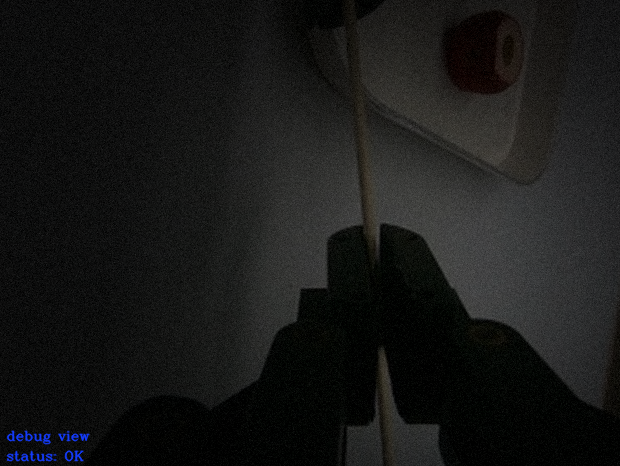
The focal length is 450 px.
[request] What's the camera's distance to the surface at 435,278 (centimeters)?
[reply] About 8.0 cm
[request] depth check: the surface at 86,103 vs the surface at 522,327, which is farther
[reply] The surface at 522,327
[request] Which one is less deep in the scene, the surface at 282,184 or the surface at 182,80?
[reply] The surface at 182,80
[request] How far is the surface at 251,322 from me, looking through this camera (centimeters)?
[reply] About 13.2 cm
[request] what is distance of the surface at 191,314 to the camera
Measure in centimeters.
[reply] About 11.9 cm
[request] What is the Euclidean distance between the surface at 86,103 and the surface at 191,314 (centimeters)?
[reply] About 5.5 cm
